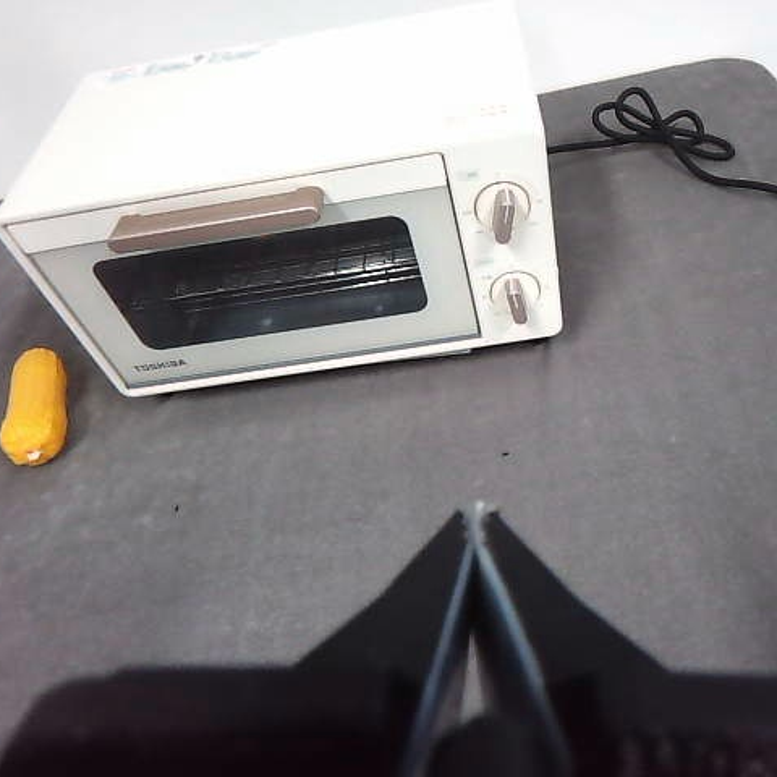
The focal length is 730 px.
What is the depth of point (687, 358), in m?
0.573
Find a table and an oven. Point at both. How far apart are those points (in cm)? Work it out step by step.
Table: at (727, 421), depth: about 52.8 cm
Oven: at (275, 97), depth: about 52.0 cm
Gap across the image: about 39.7 cm
Depth gap = 52.8 - 52.0 = 0.8 cm
Straight-line distance = sqrt(gap across the image^2 + depth gap^2) = sqrt(39.7^2 + 0.8^2) = 39.7 cm
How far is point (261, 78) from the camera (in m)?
0.544
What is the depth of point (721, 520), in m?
0.475
